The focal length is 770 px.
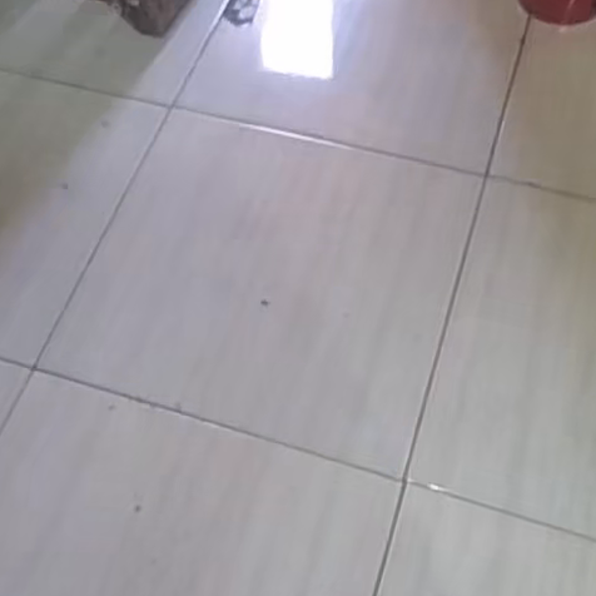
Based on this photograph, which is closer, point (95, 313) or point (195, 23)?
point (95, 313)

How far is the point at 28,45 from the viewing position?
3.519 ft

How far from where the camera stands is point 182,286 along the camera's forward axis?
0.854 metres

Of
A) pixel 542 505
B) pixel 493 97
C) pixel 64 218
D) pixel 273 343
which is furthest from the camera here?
pixel 493 97

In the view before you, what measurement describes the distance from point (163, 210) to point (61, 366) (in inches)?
9.04

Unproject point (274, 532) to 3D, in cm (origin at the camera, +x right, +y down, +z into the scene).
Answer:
(-2.3, 22.1, 70.6)

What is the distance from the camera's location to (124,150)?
96.7cm

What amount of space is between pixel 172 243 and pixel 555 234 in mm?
431

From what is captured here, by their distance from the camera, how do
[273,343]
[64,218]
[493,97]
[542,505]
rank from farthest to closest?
[493,97]
[64,218]
[273,343]
[542,505]

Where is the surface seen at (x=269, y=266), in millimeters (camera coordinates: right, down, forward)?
(-35, -32, 875)

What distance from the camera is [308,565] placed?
688mm

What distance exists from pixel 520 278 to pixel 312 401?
10.71 inches

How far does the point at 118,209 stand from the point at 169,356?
21.5cm

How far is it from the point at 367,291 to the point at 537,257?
191 mm

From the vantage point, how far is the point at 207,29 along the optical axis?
3.639 feet

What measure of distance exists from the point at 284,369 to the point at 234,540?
0.620ft

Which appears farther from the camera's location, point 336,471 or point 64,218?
point 64,218

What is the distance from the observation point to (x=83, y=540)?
2.285 ft

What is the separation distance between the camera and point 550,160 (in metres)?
0.979

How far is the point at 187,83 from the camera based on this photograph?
1066mm

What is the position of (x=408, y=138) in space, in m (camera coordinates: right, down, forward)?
(0.130, -0.189, 0.982)

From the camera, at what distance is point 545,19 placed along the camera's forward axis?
3.671 feet
